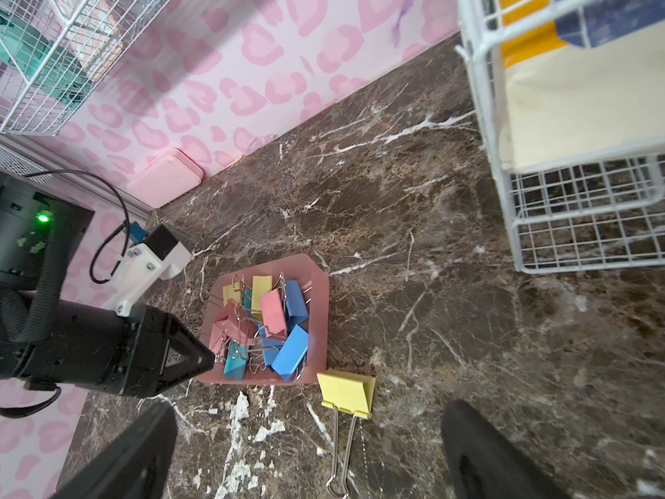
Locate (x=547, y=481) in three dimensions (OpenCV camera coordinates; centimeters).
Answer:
(4.5, 4.6, 6.9)

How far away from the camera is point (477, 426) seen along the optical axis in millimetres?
84

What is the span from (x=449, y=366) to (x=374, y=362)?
2.66 inches

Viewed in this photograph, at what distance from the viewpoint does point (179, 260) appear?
296 millimetres

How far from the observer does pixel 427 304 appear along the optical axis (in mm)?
292

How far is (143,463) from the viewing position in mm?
74

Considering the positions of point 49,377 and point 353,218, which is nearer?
point 49,377

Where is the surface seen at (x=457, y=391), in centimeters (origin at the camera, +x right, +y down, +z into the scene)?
(9.8, 10.5, 25.2)

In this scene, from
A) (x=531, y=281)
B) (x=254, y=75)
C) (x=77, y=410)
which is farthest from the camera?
(x=77, y=410)

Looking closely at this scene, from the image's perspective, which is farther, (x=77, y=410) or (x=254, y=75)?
(x=77, y=410)

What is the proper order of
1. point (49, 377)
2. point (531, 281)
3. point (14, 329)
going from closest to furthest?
point (14, 329) < point (49, 377) < point (531, 281)

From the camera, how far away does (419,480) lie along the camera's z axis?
24.1 centimetres

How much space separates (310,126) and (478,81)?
0.431 m

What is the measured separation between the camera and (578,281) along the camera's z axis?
0.787 ft

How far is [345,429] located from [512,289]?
7.36 inches

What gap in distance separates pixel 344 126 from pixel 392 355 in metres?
0.319

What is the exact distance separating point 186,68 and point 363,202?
373mm

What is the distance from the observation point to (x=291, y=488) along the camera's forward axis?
0.954 ft

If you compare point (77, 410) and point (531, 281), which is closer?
point (531, 281)

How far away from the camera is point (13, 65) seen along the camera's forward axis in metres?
0.332

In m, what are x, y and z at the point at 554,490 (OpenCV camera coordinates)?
(0.045, 0.046, 0.067)

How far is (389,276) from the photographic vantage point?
1.060 ft

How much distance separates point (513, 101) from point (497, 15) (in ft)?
0.094
